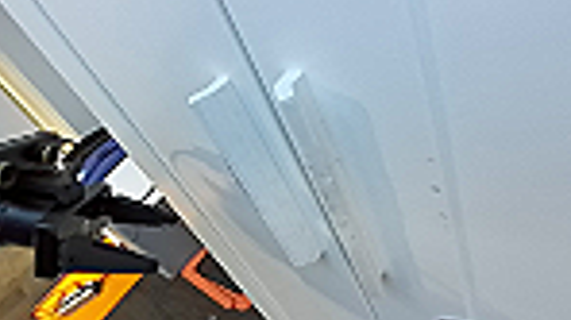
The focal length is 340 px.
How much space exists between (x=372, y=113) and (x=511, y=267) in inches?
4.91

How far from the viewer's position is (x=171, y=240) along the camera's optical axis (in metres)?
1.599

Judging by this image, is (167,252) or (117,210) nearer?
(117,210)

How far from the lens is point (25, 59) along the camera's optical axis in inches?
60.92

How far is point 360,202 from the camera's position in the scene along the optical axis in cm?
25.2

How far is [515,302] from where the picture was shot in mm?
222

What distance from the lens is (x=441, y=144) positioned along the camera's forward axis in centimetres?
17.8

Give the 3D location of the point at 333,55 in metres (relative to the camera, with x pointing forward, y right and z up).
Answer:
(0.181, 0.025, 0.055)

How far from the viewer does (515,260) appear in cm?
19.7

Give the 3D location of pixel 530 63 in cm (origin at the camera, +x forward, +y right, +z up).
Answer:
(13.0, 9.1, 3.6)

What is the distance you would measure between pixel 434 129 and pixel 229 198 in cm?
28.7

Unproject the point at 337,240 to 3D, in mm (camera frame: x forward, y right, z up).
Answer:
(318, 49, -77)

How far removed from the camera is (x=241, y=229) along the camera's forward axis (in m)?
0.470

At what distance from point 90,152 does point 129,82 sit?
1433mm

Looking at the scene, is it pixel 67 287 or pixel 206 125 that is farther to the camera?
pixel 67 287

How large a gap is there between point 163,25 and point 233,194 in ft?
0.677

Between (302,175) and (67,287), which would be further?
(67,287)

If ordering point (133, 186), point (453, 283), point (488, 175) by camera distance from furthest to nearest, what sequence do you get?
point (133, 186) > point (453, 283) > point (488, 175)

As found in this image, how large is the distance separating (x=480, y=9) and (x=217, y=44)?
0.520ft

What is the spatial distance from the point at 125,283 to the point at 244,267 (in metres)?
1.482

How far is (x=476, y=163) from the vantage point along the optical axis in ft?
0.566

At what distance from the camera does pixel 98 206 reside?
1.123ft

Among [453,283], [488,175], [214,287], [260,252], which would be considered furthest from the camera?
[214,287]
